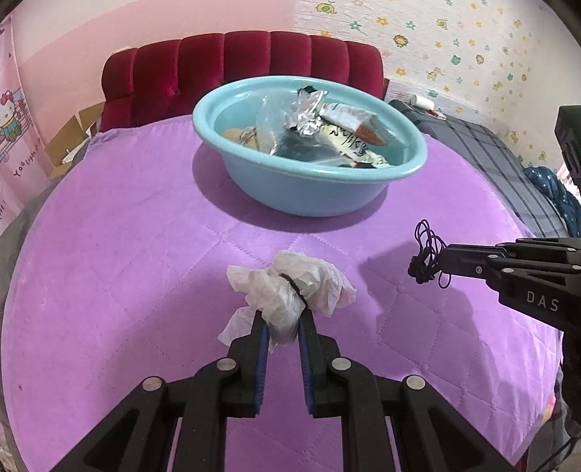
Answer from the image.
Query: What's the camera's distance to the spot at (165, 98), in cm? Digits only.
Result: 76.1
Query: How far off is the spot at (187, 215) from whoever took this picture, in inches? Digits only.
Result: 9.9
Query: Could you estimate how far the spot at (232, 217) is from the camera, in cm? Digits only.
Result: 25.7
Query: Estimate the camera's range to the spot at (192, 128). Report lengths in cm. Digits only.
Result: 36.3
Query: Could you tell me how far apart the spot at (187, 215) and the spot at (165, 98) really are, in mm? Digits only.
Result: 827
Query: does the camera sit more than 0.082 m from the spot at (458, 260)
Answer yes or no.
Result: Yes
